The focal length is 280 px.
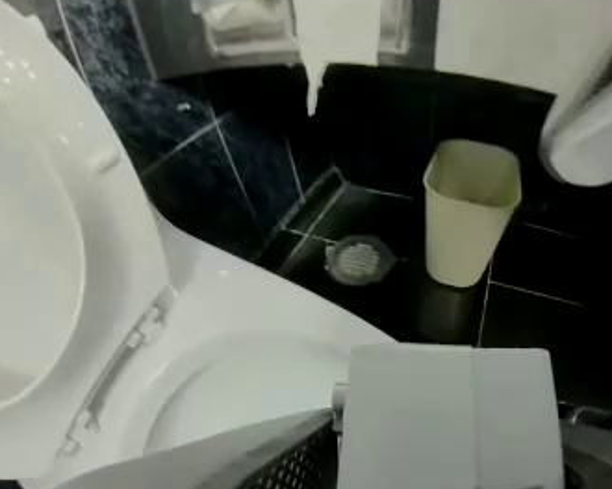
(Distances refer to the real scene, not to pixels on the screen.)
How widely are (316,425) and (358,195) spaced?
39.86 inches

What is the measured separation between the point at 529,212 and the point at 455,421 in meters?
0.98

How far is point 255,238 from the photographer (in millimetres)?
912

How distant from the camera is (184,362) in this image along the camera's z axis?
310mm

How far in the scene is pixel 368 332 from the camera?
0.26 meters

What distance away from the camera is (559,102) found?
0.08m

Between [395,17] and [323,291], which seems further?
[323,291]

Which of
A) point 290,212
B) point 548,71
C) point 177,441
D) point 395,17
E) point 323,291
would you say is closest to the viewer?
point 548,71

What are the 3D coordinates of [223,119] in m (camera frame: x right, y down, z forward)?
(-0.212, -0.304, 0.695)

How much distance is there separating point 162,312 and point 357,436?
33.1 centimetres

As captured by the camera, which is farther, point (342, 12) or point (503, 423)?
point (342, 12)

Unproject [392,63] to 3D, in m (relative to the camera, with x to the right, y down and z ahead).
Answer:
(0.087, -0.214, 0.290)

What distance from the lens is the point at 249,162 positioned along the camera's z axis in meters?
0.81

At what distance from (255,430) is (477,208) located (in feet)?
1.68

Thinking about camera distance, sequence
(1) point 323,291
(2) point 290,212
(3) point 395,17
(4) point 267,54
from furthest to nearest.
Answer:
(2) point 290,212 > (1) point 323,291 > (4) point 267,54 > (3) point 395,17

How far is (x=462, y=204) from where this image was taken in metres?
0.46

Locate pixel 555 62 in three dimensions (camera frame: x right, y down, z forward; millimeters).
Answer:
(228, -196, 180)

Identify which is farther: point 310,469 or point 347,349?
point 347,349

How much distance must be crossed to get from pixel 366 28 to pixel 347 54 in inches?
1.40

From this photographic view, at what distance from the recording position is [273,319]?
306mm

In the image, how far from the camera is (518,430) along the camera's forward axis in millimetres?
51

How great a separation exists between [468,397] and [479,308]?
0.69 meters

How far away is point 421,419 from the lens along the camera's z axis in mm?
62
